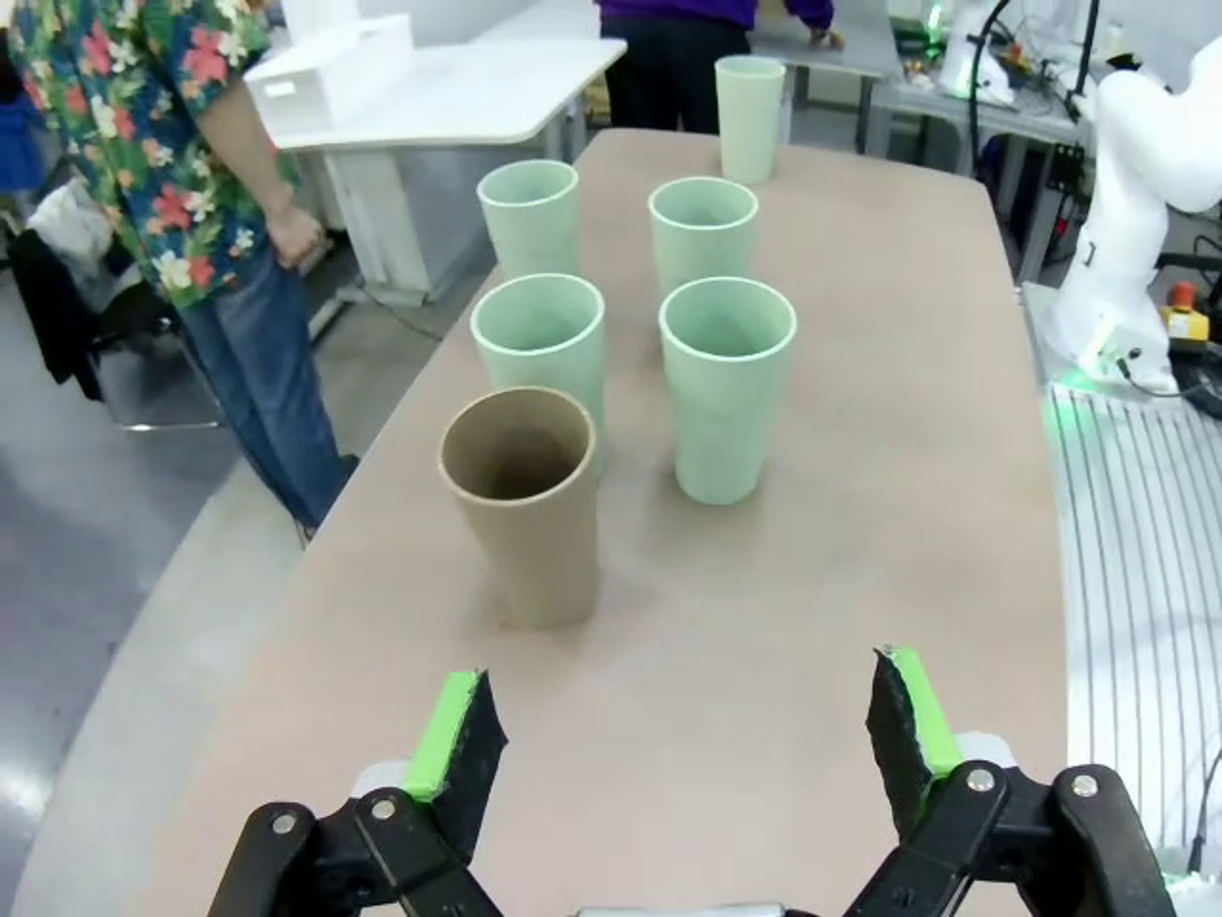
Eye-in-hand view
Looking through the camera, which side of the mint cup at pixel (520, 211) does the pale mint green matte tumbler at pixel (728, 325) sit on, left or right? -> right
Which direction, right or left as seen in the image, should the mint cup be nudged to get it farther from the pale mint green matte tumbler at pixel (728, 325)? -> left
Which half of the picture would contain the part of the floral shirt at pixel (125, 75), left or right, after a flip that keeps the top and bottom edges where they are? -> right
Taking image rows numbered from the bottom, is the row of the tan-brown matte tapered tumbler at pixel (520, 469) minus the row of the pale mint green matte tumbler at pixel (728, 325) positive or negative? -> negative
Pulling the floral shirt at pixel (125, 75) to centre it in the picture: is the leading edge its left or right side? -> right
